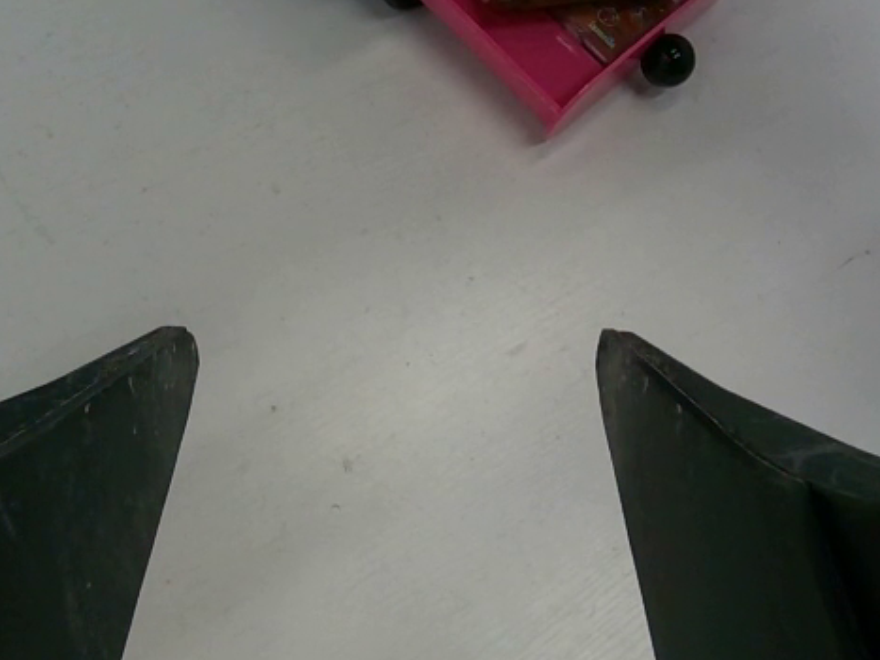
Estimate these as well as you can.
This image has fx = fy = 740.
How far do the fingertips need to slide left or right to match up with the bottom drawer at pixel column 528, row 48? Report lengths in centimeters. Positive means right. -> 6.8
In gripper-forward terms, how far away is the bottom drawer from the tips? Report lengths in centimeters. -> 29.5
